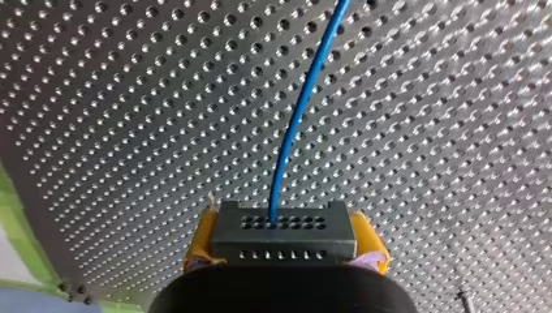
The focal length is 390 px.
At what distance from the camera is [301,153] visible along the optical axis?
0.37 m

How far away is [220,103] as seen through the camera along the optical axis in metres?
0.34

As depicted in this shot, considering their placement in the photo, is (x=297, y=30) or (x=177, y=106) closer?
(x=297, y=30)

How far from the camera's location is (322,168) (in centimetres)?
38.0

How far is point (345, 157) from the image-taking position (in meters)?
0.37

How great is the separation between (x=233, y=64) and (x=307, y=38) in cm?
6.4

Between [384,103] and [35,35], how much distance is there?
0.961 feet

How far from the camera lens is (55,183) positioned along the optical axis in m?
0.44

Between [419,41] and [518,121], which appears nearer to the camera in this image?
[419,41]

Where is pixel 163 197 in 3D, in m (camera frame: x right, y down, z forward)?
(-0.128, 0.033, 0.438)

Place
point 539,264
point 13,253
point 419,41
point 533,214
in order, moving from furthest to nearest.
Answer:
point 13,253
point 539,264
point 533,214
point 419,41

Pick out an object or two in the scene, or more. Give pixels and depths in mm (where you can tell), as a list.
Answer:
- counter [130, 131]: 380 mm
- connector [284, 230]

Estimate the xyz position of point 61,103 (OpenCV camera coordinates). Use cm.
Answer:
(-20.1, -5.9, 36.7)

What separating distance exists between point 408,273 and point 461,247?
0.07 m

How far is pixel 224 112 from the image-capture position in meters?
0.35

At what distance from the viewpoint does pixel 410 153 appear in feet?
1.16

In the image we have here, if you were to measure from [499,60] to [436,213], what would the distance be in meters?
0.17

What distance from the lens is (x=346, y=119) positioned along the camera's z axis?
34.0cm
